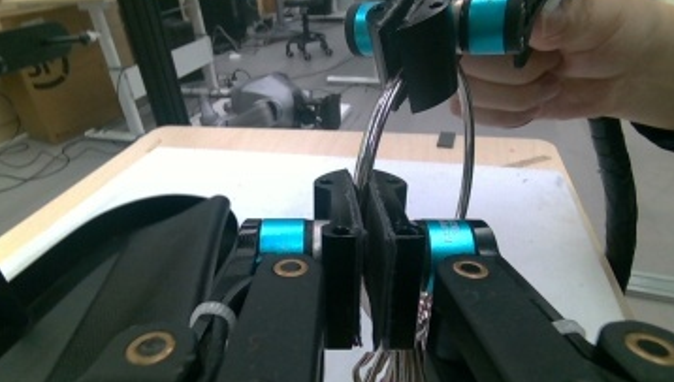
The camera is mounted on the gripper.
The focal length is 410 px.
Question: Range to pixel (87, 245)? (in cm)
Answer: ~34.7 cm

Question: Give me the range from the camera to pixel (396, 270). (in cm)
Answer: ~8.3 cm

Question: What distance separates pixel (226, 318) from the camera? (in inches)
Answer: ~2.6 in

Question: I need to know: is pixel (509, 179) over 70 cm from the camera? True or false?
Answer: false

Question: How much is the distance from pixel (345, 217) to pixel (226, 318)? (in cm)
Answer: ~3.5 cm

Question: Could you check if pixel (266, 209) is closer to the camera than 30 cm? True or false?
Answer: false

